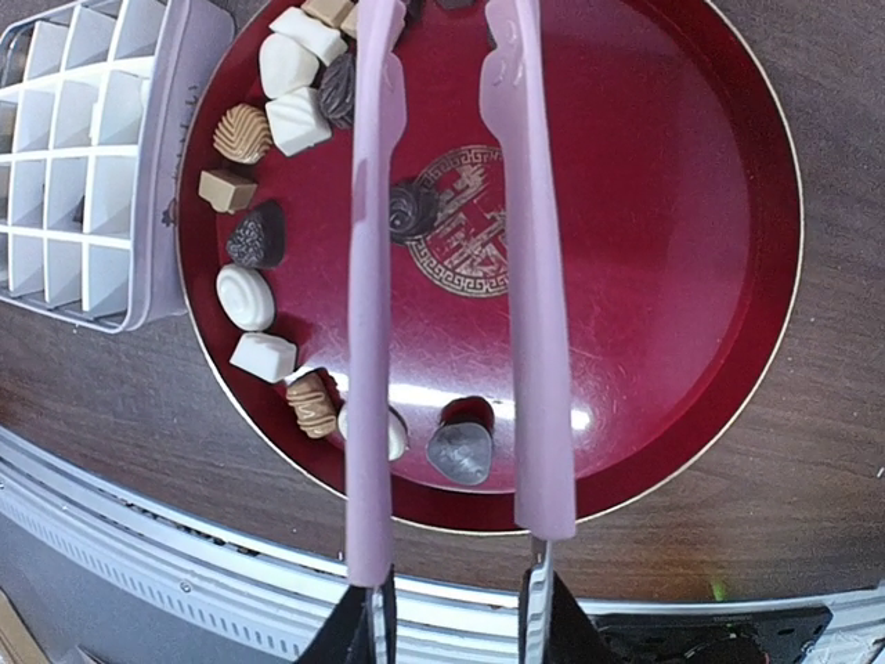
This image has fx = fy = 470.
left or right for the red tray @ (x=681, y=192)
right

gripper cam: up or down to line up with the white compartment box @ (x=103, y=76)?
up

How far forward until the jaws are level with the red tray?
about 143 mm

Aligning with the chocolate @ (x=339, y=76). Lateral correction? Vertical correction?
left: 52 mm, up: 116 mm

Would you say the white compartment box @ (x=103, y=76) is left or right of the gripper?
left

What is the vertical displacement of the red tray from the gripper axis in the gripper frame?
up: 67 mm

